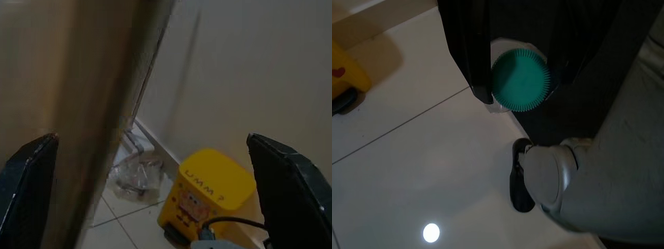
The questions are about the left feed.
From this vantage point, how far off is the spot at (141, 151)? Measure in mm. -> 1232mm.
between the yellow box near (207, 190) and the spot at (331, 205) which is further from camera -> The yellow box near (207, 190).
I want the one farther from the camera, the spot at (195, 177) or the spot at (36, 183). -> The spot at (195, 177).
